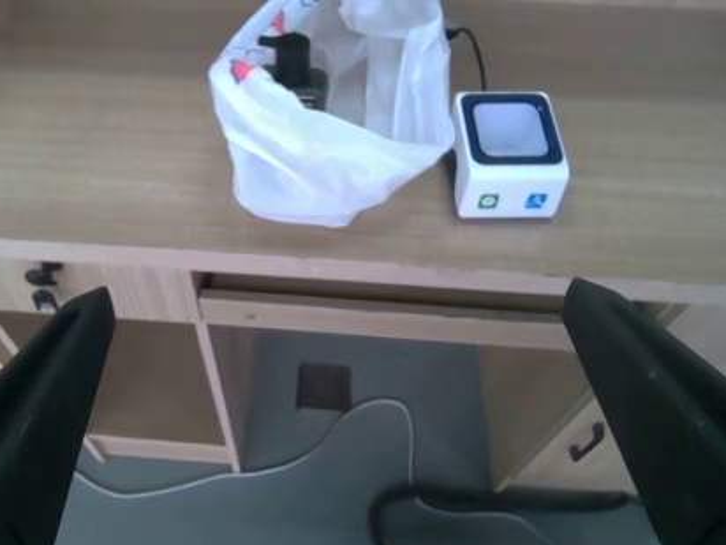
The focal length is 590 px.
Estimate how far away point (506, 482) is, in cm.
107.0
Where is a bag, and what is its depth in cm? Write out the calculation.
Position in the image: (323, 161)
Edges: (217, 113), (448, 113)
Size in the image = 448 − 217 = 231 px
Physical size ≈ 21.7 cm
Distance from the camera = focal length × physical size / size in the image = 590 × 21.7 / 231 = 55.4 cm
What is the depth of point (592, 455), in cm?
92.1
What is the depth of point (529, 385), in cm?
98.0
